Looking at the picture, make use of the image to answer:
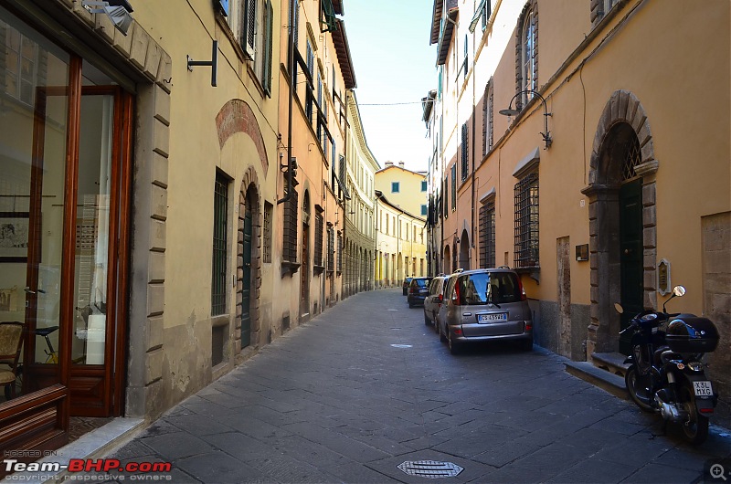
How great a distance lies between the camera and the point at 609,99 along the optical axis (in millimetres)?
7547

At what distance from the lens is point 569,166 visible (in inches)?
364

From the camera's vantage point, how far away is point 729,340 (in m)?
4.84

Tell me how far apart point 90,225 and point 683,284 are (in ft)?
18.5

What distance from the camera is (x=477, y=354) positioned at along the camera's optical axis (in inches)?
407

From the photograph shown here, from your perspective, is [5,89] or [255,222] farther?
[255,222]

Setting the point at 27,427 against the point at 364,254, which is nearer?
the point at 27,427

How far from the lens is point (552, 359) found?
9406mm

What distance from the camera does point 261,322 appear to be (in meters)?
10.6

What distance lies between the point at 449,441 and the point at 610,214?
4452mm

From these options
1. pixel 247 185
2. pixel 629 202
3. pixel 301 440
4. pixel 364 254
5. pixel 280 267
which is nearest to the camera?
pixel 301 440

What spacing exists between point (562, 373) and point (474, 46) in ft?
43.0

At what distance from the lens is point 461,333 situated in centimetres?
1008

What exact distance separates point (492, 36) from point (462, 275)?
8000 mm

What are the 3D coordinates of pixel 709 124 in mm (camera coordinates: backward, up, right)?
(-5215, 1044, 3057)

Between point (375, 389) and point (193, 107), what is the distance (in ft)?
13.1

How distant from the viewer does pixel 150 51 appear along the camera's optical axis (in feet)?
17.3

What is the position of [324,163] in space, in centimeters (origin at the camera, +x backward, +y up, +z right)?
(-2117, 282, -147)

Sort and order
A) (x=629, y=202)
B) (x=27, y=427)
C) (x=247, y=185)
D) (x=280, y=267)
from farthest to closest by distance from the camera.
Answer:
(x=280, y=267), (x=247, y=185), (x=629, y=202), (x=27, y=427)

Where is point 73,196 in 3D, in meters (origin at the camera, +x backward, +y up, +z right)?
(-4.43, 0.34, -2.20)

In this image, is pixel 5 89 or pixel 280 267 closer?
pixel 5 89

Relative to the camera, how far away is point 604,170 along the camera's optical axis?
795 cm

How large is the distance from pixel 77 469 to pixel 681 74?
20.4ft
